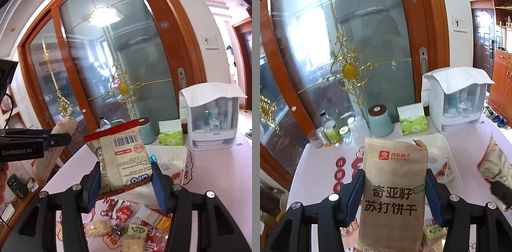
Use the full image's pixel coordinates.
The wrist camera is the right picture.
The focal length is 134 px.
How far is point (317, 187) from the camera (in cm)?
50.4
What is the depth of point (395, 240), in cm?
9.2
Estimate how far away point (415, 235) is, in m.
0.09
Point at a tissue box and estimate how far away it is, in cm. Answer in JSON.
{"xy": [413, 123], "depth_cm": 61.8}
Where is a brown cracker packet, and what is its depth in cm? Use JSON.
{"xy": [393, 200], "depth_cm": 10.5}
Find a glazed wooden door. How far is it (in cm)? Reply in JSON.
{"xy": [341, 56], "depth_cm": 47.8}
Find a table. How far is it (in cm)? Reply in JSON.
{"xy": [471, 147], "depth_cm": 52.8}
